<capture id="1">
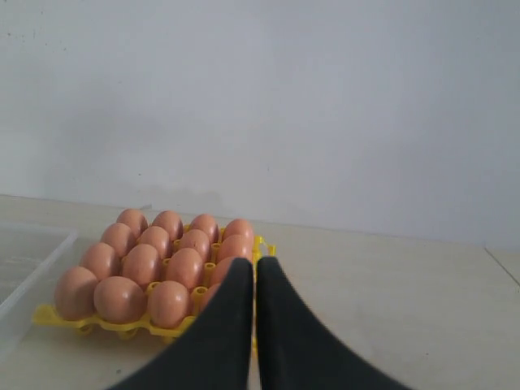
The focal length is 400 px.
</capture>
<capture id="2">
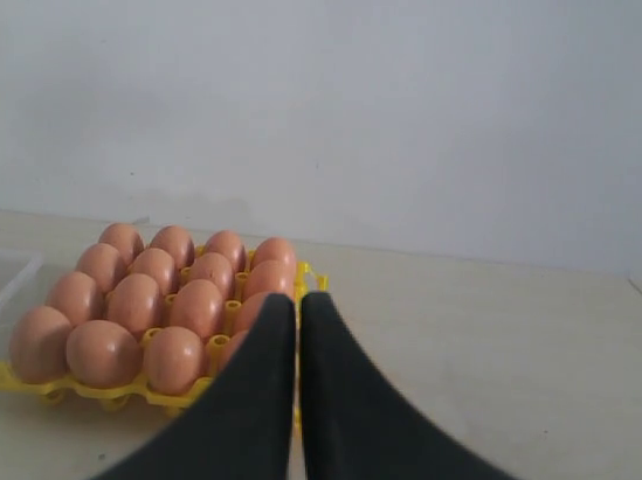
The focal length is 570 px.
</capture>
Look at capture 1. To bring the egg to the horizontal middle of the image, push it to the right.
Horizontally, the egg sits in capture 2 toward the left.
